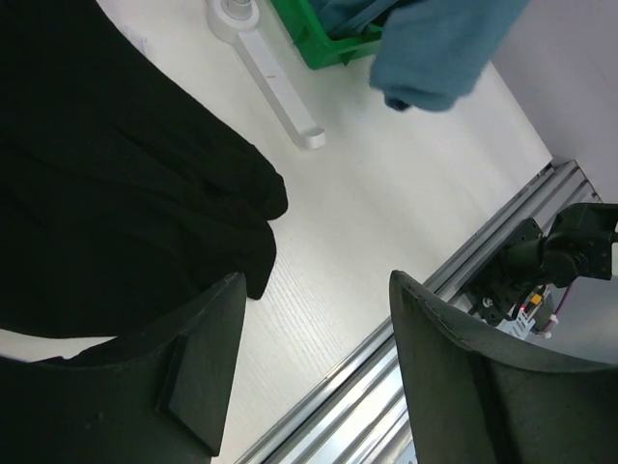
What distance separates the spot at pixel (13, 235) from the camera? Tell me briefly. Roughly 25.8 cm from the viewpoint.
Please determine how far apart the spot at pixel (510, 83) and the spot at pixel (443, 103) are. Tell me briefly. It comes to 45.5 cm.
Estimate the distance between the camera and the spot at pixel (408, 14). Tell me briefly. That's 32.6 cm.
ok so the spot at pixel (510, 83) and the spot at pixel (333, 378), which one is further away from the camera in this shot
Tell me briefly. The spot at pixel (510, 83).
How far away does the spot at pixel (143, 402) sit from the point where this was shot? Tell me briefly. Roughly 6.5 cm.
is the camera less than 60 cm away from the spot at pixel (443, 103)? Yes.
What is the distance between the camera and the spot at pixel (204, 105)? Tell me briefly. About 41.2 cm.
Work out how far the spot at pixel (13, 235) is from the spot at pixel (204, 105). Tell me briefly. Looks like 22.6 cm.
